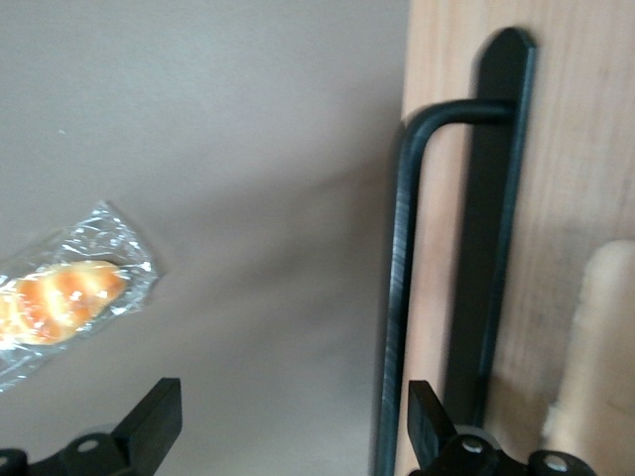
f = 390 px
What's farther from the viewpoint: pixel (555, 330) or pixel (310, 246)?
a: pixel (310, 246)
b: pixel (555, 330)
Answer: a: pixel (310, 246)
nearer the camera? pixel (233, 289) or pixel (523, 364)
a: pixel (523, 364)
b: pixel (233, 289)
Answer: a: pixel (523, 364)
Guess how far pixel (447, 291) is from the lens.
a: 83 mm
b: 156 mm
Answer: b: 156 mm
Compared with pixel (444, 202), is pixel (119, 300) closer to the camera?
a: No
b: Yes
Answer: a: No
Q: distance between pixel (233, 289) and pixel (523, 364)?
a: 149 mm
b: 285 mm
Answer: b: 285 mm
